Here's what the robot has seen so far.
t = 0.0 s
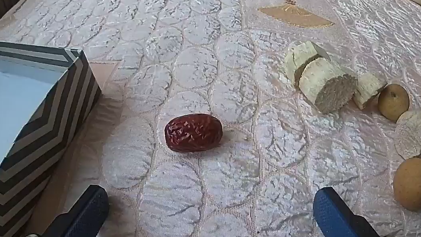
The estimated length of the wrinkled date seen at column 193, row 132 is 1 inch.
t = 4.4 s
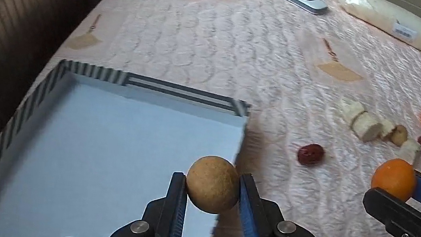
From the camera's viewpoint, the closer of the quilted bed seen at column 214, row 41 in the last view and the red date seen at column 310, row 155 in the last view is the red date.
